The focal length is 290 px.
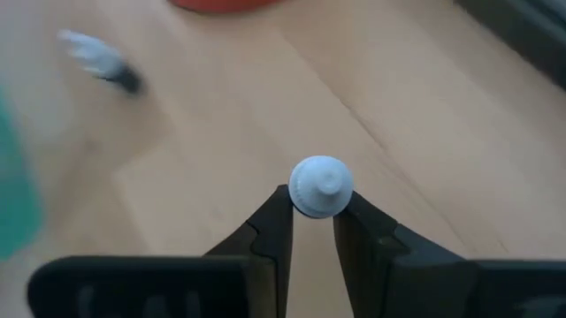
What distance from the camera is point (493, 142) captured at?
0.514ft

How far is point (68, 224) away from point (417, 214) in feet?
0.67

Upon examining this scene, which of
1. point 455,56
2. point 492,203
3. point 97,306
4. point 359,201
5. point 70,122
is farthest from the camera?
point 70,122

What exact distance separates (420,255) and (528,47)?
17.5 cm

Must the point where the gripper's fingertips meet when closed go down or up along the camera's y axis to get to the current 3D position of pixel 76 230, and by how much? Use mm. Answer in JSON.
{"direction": "down", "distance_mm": 24}

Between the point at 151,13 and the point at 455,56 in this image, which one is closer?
the point at 455,56

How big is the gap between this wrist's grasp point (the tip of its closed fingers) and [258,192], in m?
0.06

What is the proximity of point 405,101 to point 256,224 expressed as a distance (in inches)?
5.28

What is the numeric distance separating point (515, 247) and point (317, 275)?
0.10m

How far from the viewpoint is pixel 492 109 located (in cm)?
16.2

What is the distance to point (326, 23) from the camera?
0.631 feet

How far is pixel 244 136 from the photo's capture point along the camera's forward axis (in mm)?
177

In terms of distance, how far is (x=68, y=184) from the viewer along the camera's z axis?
0.18 metres

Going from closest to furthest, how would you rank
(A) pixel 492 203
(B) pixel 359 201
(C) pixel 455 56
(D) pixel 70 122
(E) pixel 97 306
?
(E) pixel 97 306 < (B) pixel 359 201 < (A) pixel 492 203 < (C) pixel 455 56 < (D) pixel 70 122

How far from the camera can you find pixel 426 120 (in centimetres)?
16.5

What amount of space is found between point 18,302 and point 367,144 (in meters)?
0.22

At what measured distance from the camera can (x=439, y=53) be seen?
0.18 metres

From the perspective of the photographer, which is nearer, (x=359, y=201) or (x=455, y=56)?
(x=359, y=201)

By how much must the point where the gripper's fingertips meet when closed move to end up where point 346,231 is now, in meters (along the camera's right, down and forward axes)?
(0.009, 0.004, -0.021)

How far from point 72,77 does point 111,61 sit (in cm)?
6.5

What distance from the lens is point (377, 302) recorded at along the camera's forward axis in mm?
69

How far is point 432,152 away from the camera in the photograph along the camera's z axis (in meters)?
0.16

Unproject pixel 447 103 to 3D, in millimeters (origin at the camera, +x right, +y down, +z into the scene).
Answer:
(96, -32, 166)

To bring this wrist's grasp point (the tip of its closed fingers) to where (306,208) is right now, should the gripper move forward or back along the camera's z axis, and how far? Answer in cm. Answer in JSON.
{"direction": "back", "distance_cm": 3.1}

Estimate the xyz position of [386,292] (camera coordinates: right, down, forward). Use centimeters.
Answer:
(2.3, 3.0, 6.4)

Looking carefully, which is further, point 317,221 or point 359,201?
point 317,221

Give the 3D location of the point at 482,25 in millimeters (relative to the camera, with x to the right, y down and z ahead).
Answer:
(125, -84, 177)
